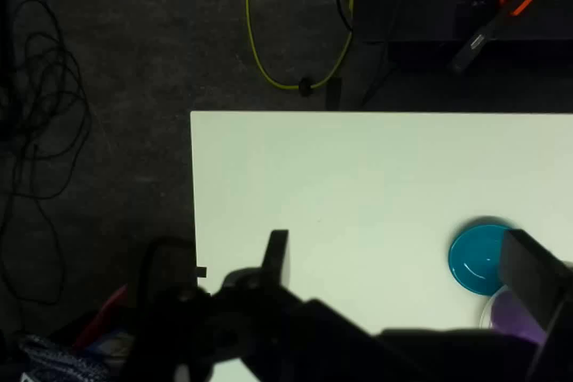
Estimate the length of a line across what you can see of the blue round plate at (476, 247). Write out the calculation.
Real size ≈ 9.2 cm
Edge pixels: (472, 292), (481, 225)
Size in pixels = √((481 - 472)² + (292 - 225)²) = 68 px
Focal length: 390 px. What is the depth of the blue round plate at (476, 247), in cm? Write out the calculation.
Distance from the camera = focal length · real size / size in pixels = 390 · 9.2 / 68 = 52.8 cm
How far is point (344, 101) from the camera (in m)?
1.400
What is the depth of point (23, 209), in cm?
188.8
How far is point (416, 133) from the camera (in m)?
0.508
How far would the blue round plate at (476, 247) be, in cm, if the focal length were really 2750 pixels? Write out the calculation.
Distance from the camera = focal length · real size / size in pixels = 2750 · 9.2 / 68 = 372.1 cm
